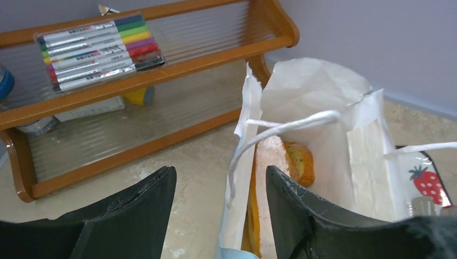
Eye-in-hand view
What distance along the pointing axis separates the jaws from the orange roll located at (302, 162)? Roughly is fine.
about 11 cm
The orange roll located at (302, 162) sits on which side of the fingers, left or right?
right
